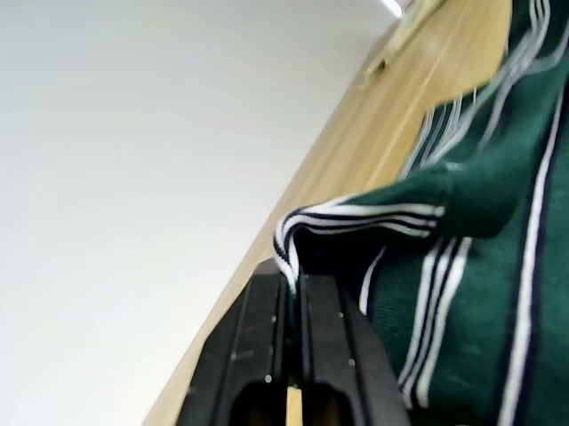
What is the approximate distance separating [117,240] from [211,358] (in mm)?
524

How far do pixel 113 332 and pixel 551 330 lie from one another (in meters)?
0.571

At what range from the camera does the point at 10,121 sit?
0.436 metres

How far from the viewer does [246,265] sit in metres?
0.538

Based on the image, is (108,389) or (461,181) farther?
(108,389)

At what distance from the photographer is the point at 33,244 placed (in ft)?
1.428

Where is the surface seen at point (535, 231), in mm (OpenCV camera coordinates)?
(67, 0, 72)

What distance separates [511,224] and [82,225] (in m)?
0.575

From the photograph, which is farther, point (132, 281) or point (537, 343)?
point (132, 281)

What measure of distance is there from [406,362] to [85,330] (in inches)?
21.63

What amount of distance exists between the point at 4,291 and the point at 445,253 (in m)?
0.596

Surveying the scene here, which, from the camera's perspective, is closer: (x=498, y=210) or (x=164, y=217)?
(x=498, y=210)

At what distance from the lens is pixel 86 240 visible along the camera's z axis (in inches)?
18.44

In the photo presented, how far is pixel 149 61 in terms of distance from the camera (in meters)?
0.528

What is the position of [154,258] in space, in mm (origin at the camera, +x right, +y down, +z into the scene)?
(-255, 53, 511)

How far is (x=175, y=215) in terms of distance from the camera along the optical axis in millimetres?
533

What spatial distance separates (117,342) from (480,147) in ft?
1.883

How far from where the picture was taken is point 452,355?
2.82 inches

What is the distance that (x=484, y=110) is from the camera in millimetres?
122

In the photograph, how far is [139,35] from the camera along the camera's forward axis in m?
0.522

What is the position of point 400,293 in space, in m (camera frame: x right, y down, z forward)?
(0.035, 0.020, 0.085)
